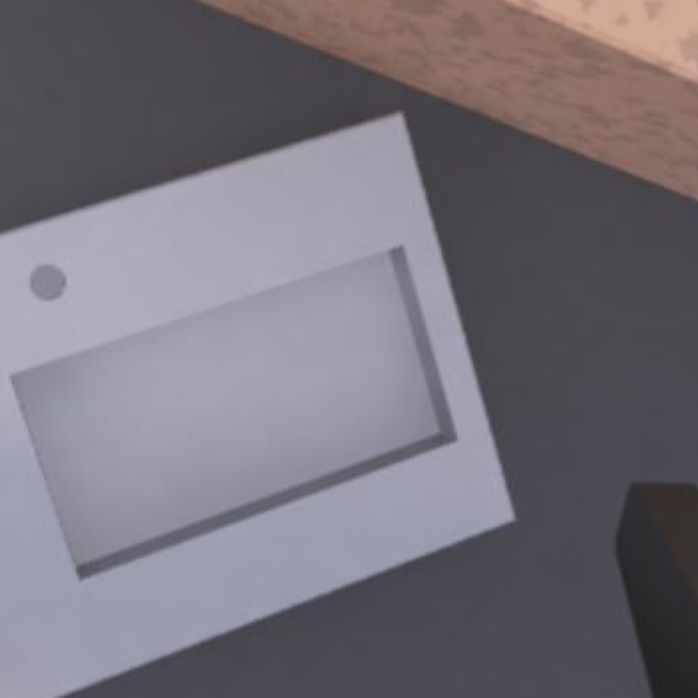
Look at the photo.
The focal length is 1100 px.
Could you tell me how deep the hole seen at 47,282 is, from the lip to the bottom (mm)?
3 millimetres
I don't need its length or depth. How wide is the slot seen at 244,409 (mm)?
31 millimetres
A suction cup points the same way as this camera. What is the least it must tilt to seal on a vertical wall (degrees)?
71 deg
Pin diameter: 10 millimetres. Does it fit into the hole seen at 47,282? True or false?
false
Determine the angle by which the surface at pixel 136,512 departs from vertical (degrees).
90 deg
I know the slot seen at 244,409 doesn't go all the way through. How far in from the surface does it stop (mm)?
7 millimetres
